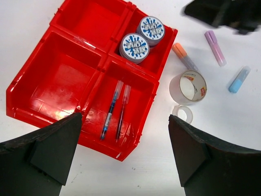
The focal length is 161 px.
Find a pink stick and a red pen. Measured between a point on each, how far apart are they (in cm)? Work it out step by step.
Pink stick: pixel (214, 47), depth ≈ 48.8 cm
Red pen: pixel (123, 110), depth ≈ 37.7 cm
Offset in the image plane ≈ 33.4 cm
Depth offset = 48.8 - 37.7 = 11.1 cm
Straight-line distance = √(offset in the image plane² + depth offset²) = √(33.4² + 11.1²) = 35.2 cm
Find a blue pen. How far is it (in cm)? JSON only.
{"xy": [111, 109], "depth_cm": 36.7}
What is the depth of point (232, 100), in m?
0.48
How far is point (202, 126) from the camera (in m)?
0.44
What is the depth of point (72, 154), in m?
0.13
